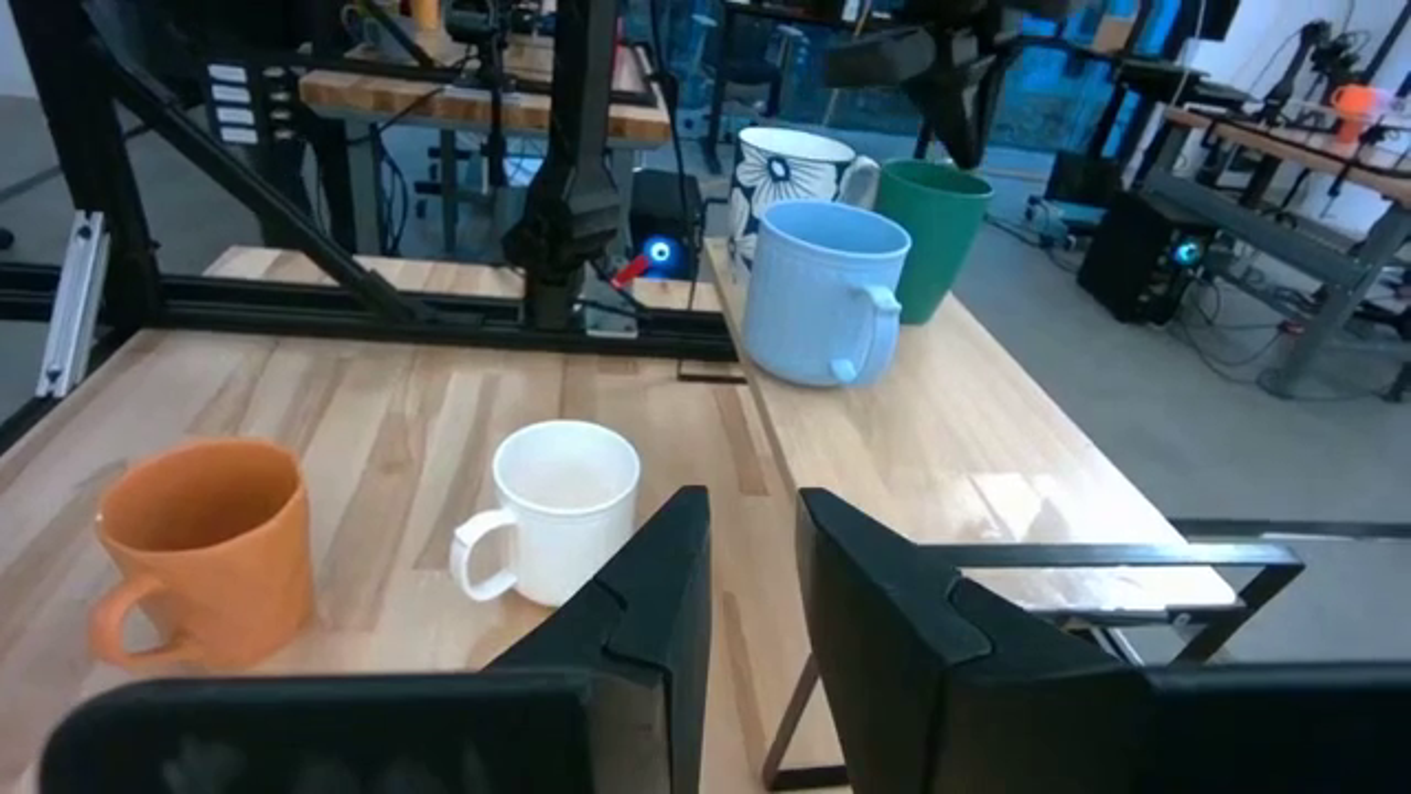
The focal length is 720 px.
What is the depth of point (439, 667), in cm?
39.9
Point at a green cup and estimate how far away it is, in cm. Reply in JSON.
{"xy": [933, 197], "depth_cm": 49.1}
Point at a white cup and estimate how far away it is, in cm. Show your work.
Position in the image: (565, 466)
Edges: (515, 588), (597, 427)
Span in the image = √((597 − 515)² + (588 − 427)²) = 181 px
Actual span ≈ 10.9 cm
Depth = focal length × actual span / span in the image = 720 × 10.9 / 181 = 43.4 cm
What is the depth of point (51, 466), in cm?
48.2
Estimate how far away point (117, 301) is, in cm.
61.2
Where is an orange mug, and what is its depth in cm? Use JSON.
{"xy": [203, 514], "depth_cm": 38.5}
